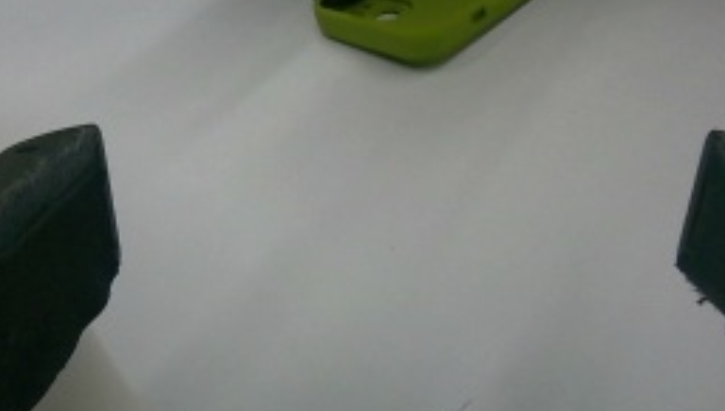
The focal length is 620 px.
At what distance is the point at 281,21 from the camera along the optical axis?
30.5 cm

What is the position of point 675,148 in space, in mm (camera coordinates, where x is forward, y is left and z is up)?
(214, -109, 20)

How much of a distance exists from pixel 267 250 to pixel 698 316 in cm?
12.9

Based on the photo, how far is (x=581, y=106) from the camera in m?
0.234

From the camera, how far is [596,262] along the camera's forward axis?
7.35 inches

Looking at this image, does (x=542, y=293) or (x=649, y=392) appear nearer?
(x=649, y=392)

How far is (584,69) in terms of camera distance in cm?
25.0

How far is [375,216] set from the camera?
20.9cm

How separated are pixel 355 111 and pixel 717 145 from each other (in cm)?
17.8

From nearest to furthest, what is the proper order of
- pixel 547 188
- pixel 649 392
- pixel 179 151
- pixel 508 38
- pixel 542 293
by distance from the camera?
pixel 649 392 → pixel 542 293 → pixel 547 188 → pixel 179 151 → pixel 508 38

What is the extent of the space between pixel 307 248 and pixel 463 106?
88mm

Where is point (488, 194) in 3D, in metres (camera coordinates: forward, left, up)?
(0.210, -0.043, 0.004)

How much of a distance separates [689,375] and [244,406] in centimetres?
11.7

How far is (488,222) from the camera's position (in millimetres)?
202

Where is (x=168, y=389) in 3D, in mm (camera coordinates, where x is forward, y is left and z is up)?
(175, 55, -52)

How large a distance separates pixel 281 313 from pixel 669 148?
14.5 cm

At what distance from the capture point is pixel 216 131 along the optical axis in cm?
25.1

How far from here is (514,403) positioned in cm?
16.1

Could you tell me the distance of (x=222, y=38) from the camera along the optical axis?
0.301 meters

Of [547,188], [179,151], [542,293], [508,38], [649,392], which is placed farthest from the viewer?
[508,38]

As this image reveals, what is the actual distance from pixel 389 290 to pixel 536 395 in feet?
0.169

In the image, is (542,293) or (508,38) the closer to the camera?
(542,293)

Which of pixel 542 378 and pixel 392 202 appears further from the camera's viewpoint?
pixel 392 202
